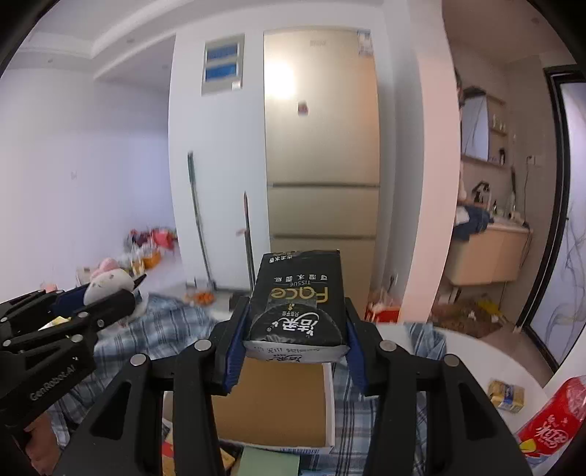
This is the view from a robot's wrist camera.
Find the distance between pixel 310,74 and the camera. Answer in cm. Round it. ~80 cm
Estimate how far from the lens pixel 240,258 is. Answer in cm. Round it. ~175 cm
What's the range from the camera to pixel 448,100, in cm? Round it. ~78 cm
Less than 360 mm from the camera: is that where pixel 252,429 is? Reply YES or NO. YES
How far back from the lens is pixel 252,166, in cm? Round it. ~148 cm
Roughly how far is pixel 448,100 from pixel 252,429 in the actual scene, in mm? ~1457 mm
